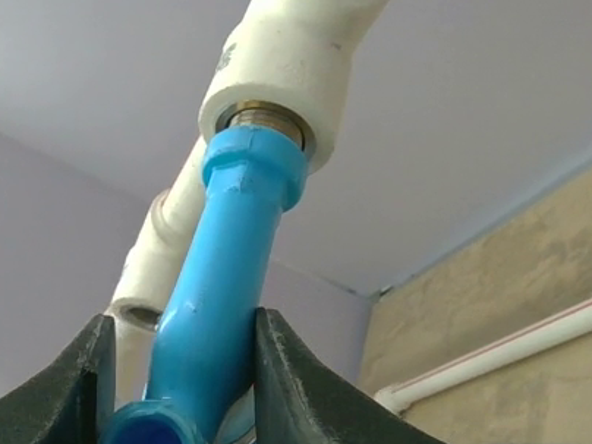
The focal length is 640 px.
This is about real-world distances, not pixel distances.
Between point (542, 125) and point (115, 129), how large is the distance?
53.0cm

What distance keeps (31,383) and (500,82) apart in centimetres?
64.2

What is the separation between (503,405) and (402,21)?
0.38 m

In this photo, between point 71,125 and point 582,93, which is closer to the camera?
point 582,93

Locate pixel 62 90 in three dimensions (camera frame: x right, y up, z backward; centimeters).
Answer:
(-31.3, 17.7, -82.4)

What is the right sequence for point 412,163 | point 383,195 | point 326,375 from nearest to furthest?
point 326,375 → point 412,163 → point 383,195

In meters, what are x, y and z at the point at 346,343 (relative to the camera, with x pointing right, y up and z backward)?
(0.076, -0.196, -1.037)

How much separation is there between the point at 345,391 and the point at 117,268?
2.895ft

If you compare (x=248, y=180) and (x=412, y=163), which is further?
(x=412, y=163)

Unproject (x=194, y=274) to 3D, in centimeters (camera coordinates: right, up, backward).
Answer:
(-2.3, -1.2, -13.9)

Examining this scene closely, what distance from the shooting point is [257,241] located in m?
0.15

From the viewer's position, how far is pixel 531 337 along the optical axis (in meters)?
0.63

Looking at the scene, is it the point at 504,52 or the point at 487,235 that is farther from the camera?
the point at 487,235

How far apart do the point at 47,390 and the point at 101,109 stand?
806 mm

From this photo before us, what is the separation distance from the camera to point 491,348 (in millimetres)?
678

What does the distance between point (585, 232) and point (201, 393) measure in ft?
2.02

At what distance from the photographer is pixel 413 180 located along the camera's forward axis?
814 millimetres

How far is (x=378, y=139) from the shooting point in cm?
76.7

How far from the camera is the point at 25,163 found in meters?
0.96

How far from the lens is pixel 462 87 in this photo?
2.235ft

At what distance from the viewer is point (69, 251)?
0.92m

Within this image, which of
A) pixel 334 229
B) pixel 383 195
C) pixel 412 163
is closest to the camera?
pixel 412 163

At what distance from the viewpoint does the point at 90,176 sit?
0.98 meters
